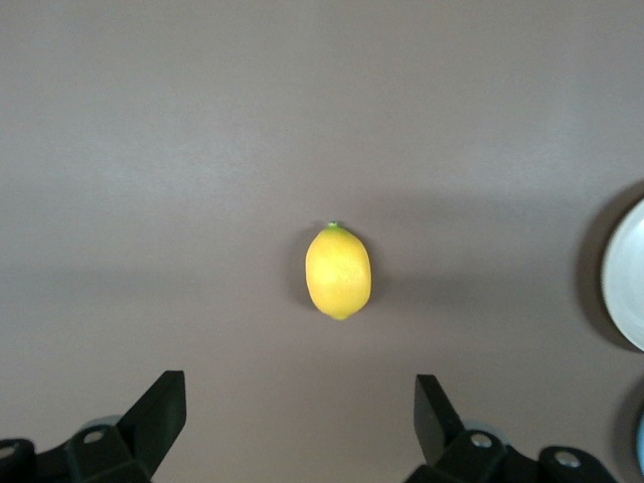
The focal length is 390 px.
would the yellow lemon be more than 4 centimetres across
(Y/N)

Y.

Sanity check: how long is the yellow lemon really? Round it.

9 centimetres end to end.

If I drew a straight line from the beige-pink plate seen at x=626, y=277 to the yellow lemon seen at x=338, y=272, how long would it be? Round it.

Somewhere around 31 centimetres.

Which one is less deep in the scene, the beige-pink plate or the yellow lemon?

The yellow lemon is nearer.

